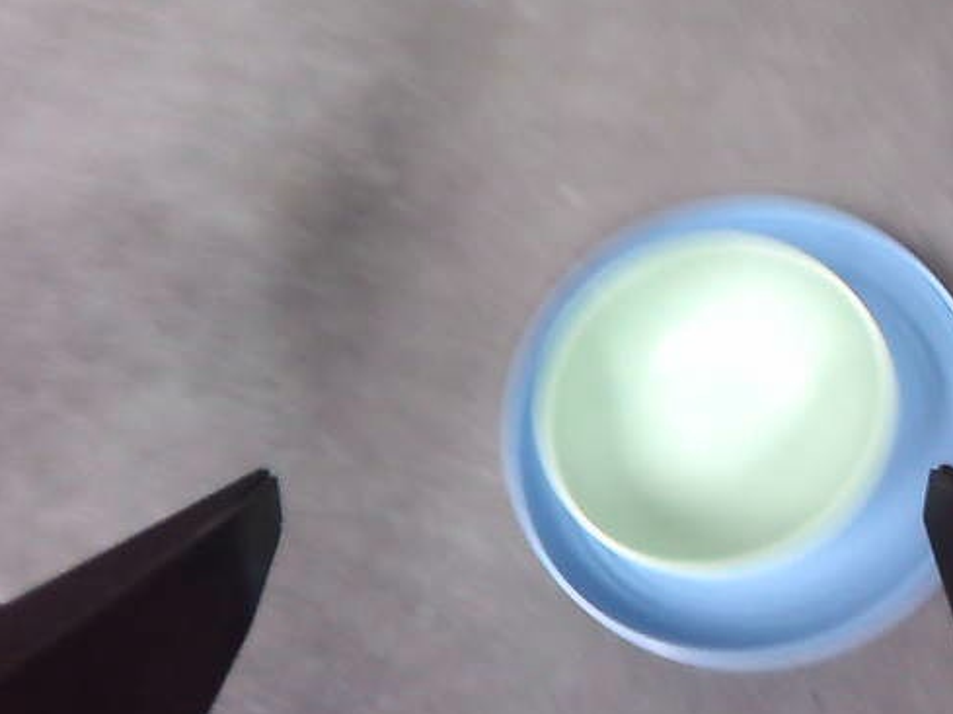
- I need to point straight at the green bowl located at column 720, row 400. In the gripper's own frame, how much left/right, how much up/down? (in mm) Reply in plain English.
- The sideways and vertical offset from the gripper's axis to the green bowl located at column 720, row 400 is 53mm right and 120mm down.
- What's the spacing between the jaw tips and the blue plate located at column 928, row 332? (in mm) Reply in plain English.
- Right now, the blue plate located at column 928, row 332 is 281mm from the gripper tips.
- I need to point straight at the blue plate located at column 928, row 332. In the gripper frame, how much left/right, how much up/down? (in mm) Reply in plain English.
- The sideways and vertical offset from the gripper's axis to the blue plate located at column 928, row 332 is 136mm right and 80mm down.
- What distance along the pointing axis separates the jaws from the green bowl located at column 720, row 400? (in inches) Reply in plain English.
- The approach-axis offset between the TCP and the green bowl located at column 720, row 400 is 9.7in.
